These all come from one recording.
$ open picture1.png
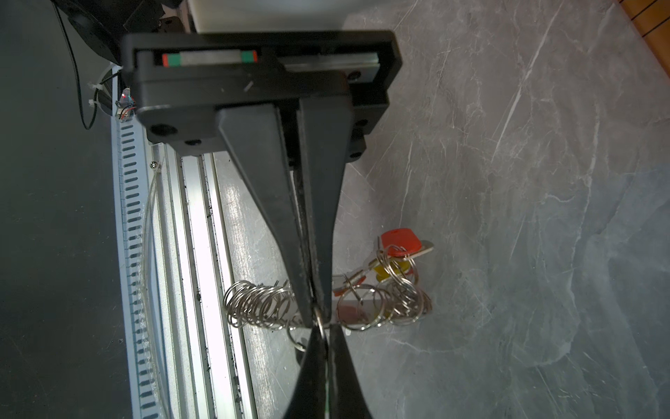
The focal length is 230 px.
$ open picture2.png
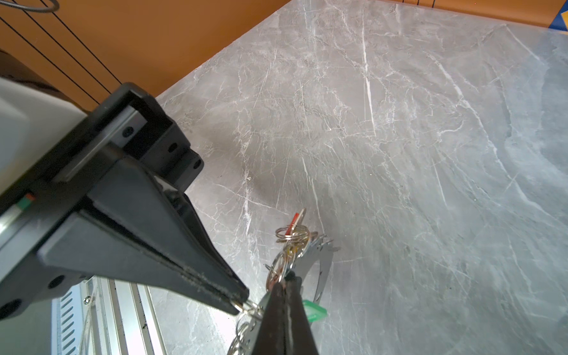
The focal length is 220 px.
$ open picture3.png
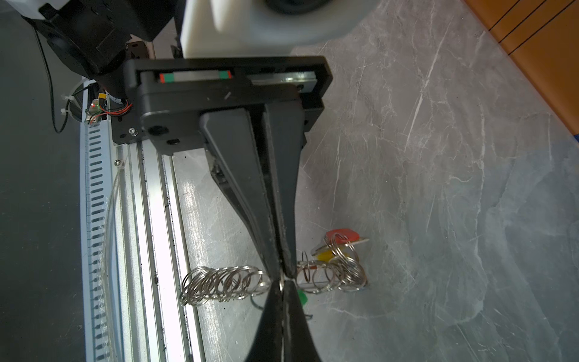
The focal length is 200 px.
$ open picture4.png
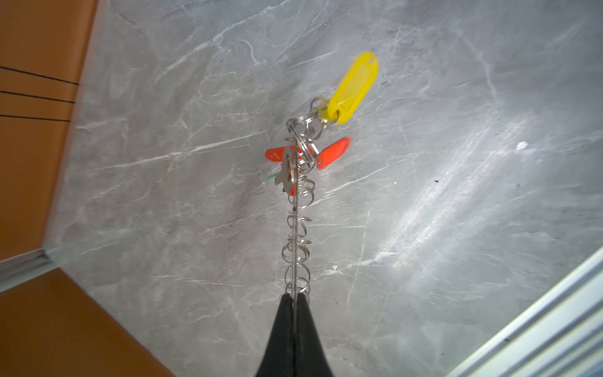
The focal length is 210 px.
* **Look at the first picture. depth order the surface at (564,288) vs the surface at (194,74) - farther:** The surface at (564,288).
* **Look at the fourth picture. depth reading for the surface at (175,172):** 34.7 cm.
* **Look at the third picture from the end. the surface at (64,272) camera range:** 10.7 cm.
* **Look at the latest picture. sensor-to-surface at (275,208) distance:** 31.1 cm.
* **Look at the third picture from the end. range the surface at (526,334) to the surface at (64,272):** 33.7 cm.
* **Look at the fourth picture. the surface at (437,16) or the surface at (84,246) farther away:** The surface at (84,246).
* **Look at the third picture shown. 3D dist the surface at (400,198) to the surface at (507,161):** 21.7 cm.
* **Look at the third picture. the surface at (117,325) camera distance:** 25.7 cm.
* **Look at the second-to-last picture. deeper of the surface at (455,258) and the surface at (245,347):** The surface at (455,258).
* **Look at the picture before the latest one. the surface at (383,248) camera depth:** 30.2 cm.
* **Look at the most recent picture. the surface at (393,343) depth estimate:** 29.8 cm.
